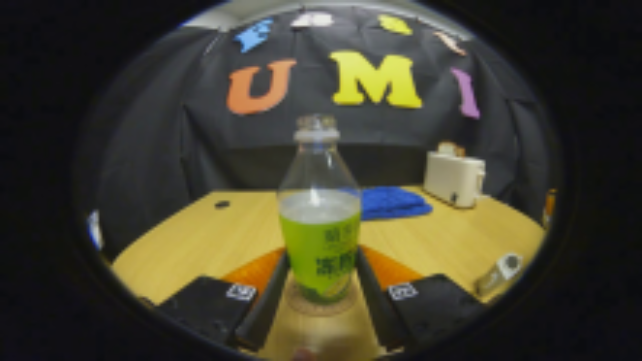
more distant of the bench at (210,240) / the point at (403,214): point at (403,214)
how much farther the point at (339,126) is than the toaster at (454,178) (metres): 0.150
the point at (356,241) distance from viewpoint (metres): 0.110
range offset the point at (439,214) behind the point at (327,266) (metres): 0.215
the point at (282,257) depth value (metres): 0.116
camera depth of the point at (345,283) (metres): 0.114
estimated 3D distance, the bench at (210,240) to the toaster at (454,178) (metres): 0.605
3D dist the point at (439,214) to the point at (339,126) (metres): 0.411
